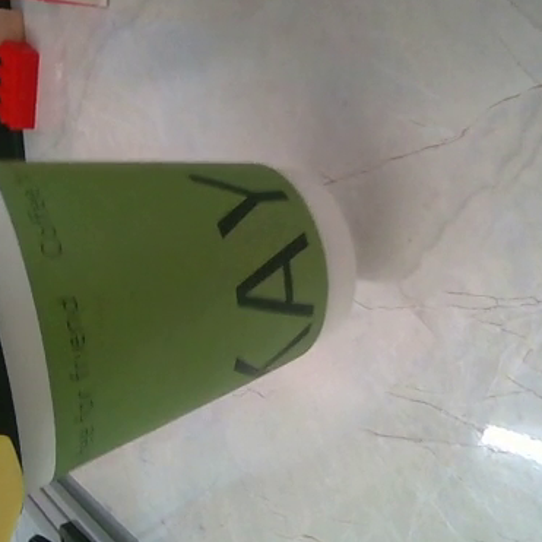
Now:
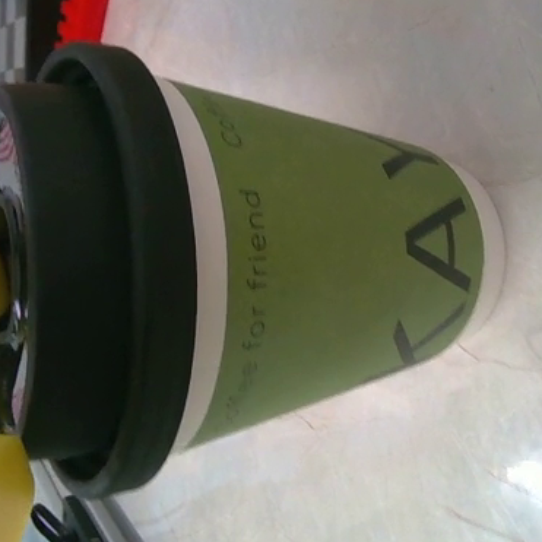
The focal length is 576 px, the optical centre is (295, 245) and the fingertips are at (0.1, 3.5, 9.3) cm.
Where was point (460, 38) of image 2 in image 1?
[319, 68]
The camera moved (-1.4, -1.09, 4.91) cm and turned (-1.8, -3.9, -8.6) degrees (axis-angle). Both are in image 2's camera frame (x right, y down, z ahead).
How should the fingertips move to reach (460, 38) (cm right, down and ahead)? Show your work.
Same point in image 1: (319, 68)
Lens distortion: small
With the camera's turn undone = (319, 68) rotated by (1.8, 3.9, 8.6) degrees = (387, 55)
Disparity in x = 387 - 460 = -73 px
Pixels from centre = 387 - 295 = 92 px
Depth = (focal length × move right - pixels from centre × move ahead) / disparity = (576 × (-1.4) - 92 × 4.91) / (-73) = (-806.4 - 451.72) / (-73) = -1258.12 / (-73) = 17.2 cm
Right of the camera = (x - centre x) × depth / focal length = (460 - 295) × 17.2 / 576 = 4.9 cm
Down from the camera = (y - centre y) × depth / focal length = (38 - 245) × 17.2 / 576 = -6.2 cm
From the fingertips = (right, down, depth) - fingertips = (4.9, -6.2, 17.2) - (0.1, 3.5, 9.3) = (4.8, -9.7, 7.9) cm
Between the fingers? no
